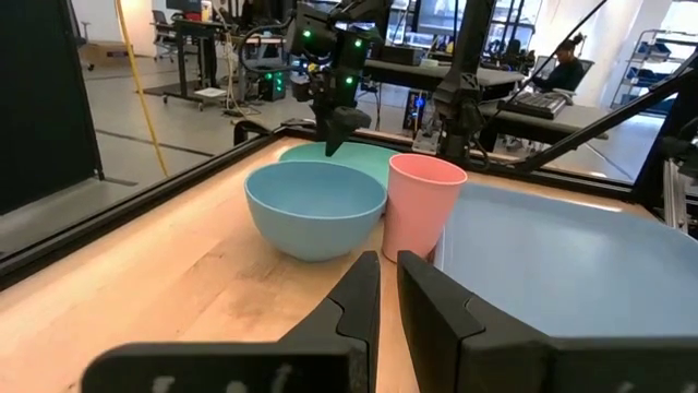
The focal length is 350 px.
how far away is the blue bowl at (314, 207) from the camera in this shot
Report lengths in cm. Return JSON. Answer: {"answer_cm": 44}
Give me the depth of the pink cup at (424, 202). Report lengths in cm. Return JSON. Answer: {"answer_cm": 35}
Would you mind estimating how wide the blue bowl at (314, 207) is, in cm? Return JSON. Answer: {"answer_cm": 13}
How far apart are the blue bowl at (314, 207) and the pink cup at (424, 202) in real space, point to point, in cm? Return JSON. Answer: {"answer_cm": 15}
